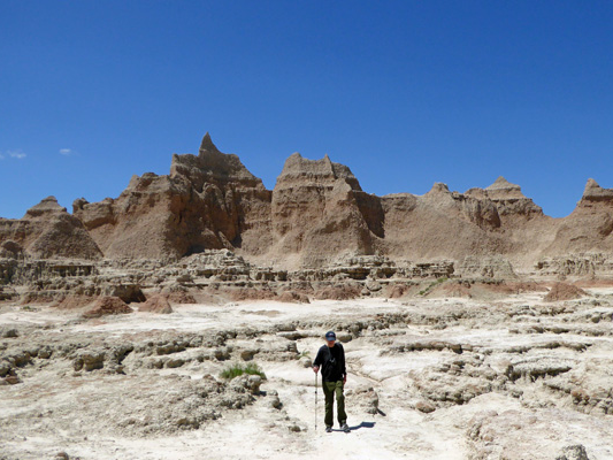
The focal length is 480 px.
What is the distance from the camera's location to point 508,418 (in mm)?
5555

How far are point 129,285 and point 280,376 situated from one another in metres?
23.8

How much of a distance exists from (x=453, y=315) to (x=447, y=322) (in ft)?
3.31

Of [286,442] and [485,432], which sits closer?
[485,432]

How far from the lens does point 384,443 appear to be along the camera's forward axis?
6219mm

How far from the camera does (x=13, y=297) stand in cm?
3435

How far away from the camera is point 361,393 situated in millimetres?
8185

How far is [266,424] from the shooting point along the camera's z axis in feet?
23.1

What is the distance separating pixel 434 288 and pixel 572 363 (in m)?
28.9

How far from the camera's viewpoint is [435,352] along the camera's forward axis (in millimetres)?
11903

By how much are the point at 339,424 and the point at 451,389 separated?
2288 millimetres

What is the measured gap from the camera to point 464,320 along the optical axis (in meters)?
18.6

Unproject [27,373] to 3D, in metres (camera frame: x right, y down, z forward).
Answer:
(-6.02, 3.09, 10.53)

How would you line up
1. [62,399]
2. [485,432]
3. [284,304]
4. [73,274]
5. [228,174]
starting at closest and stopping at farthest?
[485,432], [62,399], [284,304], [73,274], [228,174]

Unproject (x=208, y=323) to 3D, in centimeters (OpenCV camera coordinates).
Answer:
(-402, 387, 1982)

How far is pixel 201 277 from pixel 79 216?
114 feet

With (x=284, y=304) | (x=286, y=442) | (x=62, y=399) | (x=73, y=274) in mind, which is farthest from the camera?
(x=73, y=274)

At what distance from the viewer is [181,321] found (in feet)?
69.3

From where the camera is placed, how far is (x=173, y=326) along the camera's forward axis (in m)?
19.0

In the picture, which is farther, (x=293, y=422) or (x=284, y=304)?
(x=284, y=304)

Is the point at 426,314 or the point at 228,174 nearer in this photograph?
the point at 426,314

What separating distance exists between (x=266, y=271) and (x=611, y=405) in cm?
3830

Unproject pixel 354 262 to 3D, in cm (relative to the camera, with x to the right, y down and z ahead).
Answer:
(521, 352, 5089)
